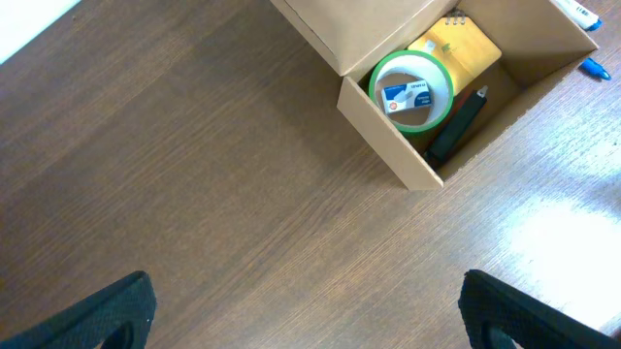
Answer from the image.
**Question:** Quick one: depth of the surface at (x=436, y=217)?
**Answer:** ~37.3 cm

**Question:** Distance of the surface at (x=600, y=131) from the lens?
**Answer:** ~37.5 cm

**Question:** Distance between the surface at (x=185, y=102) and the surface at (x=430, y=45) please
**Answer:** ~30.5 cm

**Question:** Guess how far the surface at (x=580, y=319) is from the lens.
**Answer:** ~36.1 cm

